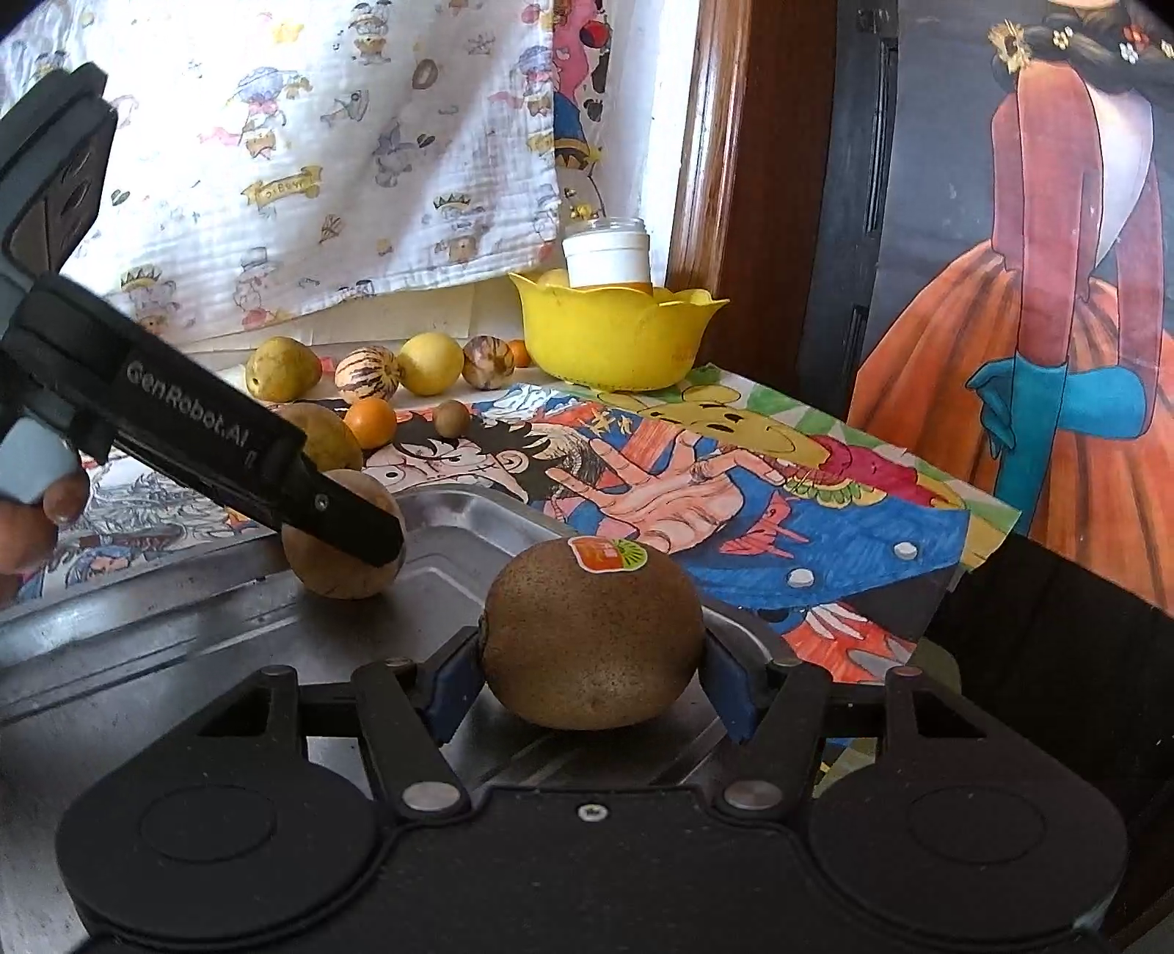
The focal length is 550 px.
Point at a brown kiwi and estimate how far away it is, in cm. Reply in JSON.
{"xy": [585, 650], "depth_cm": 11.7}
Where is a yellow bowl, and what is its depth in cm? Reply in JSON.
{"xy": [609, 339], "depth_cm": 46.4}
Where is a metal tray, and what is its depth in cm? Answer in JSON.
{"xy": [144, 674], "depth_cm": 13.8}
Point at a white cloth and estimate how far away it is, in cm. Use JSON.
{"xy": [303, 157], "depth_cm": 34.0}
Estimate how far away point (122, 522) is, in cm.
20.8
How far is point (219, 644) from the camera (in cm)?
16.1
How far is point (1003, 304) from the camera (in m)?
0.509
